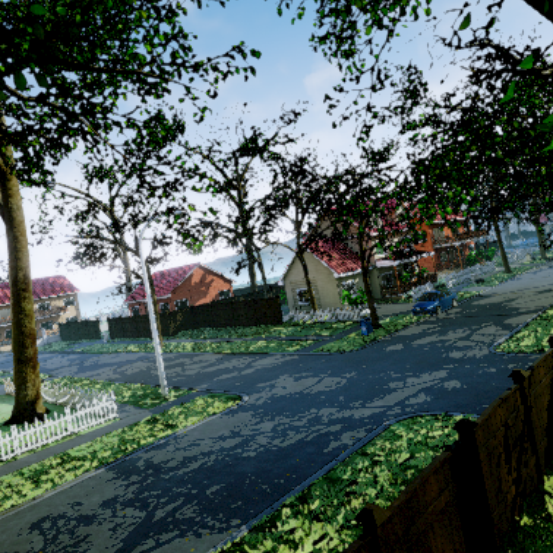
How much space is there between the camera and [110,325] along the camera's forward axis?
2121 inches

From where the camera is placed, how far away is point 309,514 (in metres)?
10.3

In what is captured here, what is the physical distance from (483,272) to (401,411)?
135 ft

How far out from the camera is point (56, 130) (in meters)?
15.5

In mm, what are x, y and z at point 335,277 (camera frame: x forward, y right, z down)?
(39727, 4916, -73)

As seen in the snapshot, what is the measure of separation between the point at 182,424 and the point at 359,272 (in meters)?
27.5

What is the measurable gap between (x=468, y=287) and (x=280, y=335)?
1959 centimetres

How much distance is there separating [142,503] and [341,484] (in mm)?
5086

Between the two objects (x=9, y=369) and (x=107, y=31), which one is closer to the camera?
(x=107, y=31)

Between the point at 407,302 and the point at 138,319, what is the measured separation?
89.8ft

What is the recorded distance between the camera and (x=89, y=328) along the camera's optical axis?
57.6 meters

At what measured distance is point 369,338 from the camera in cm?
2802

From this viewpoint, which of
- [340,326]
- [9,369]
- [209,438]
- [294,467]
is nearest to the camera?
[294,467]

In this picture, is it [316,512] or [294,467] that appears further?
[294,467]

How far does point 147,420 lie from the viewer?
63.4ft

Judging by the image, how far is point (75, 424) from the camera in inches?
752

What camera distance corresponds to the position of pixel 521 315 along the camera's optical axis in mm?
27315

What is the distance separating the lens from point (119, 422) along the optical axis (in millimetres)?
19782

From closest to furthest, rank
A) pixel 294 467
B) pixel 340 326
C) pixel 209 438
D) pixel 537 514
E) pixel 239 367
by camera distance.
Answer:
pixel 537 514 < pixel 294 467 < pixel 209 438 < pixel 239 367 < pixel 340 326

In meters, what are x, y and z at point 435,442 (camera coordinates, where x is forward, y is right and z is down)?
(12.59, 4.07, 4.23)

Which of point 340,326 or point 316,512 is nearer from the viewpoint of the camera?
point 316,512

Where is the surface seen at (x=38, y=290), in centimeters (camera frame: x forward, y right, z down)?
(7309, -3766, 200)

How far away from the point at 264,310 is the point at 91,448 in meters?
24.7
